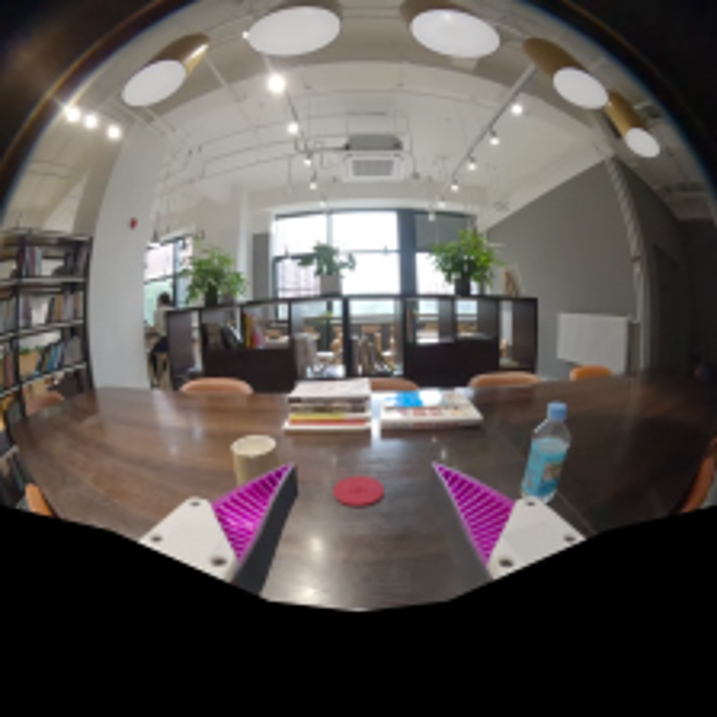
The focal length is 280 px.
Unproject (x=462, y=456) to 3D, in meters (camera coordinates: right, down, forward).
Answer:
(0.226, 0.215, 0.558)

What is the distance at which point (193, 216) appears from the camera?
5348 mm

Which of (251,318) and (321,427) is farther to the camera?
(251,318)

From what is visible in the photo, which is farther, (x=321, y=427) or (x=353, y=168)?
(x=353, y=168)

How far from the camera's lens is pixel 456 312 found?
1868 millimetres

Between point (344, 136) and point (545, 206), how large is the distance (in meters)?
3.576

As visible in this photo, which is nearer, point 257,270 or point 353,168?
point 353,168

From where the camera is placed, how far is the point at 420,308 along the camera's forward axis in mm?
6197

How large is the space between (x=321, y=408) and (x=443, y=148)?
529.2 cm

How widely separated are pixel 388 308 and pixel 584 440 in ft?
19.230

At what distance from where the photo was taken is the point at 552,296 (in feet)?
12.051

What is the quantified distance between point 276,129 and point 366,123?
1.434 metres

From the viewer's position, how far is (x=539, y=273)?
12.969 ft

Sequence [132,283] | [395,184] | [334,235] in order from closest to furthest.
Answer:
[132,283], [395,184], [334,235]

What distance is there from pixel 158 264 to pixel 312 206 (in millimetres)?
4566

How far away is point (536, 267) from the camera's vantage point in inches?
158.79

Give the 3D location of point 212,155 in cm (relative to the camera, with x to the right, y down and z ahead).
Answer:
(-262.5, -362.7, 344.2)

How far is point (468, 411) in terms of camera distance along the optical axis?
2.461ft

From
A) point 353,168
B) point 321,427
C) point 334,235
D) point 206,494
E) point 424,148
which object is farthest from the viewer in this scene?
point 334,235

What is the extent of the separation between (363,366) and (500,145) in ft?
14.837

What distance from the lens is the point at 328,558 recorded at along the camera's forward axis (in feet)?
0.973

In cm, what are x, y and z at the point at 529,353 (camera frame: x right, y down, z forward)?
(143.3, -3.4, 204.5)

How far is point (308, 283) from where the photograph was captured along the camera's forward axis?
21.511 feet
